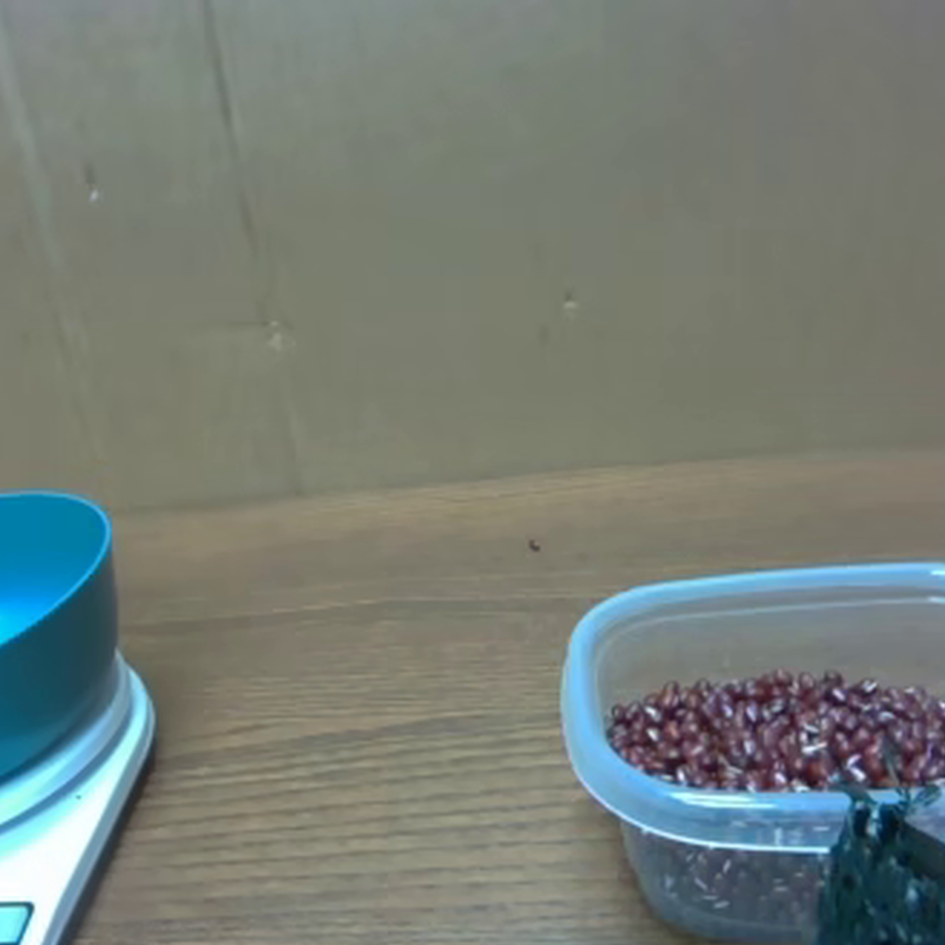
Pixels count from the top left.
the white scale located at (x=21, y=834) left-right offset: Left 135 millimeters
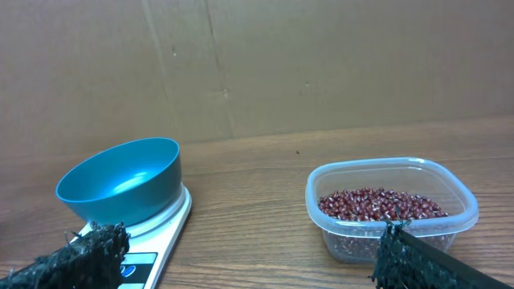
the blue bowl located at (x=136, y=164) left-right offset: Left 204 millimeters
